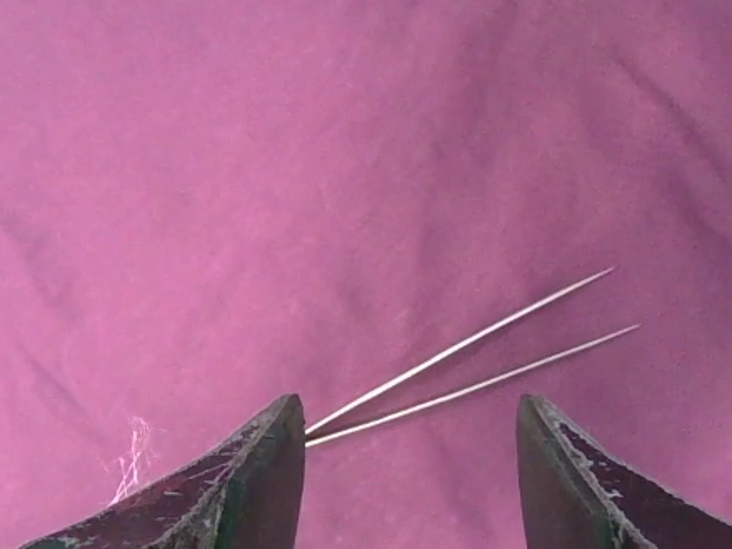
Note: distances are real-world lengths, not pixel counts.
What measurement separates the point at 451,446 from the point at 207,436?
80mm

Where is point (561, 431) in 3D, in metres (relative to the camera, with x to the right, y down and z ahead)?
(0.033, 0.026, 0.117)

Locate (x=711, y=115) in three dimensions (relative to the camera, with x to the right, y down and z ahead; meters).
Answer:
(0.091, -0.042, 0.185)

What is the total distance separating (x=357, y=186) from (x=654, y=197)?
0.084 meters

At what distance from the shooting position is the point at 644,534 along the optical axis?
0.251ft

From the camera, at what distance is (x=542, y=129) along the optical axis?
7.80 inches

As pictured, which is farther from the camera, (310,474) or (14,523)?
(14,523)

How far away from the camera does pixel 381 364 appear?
0.219m

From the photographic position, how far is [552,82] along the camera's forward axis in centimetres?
19.6

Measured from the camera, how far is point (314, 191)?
21.9 centimetres

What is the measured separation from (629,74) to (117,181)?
157mm

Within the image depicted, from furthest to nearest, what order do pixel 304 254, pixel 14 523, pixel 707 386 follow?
pixel 14 523 → pixel 304 254 → pixel 707 386

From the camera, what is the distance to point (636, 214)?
0.193 meters

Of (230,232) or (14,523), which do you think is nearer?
(230,232)

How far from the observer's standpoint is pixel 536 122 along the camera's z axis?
0.198m

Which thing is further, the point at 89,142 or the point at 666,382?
the point at 89,142

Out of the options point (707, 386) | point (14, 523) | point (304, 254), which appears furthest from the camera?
point (14, 523)

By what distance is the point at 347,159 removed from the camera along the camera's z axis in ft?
0.704

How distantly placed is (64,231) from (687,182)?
0.192m

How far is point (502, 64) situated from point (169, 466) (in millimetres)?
165

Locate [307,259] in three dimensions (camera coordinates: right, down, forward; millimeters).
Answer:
(-17, -4, 221)

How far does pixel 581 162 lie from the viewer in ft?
0.644
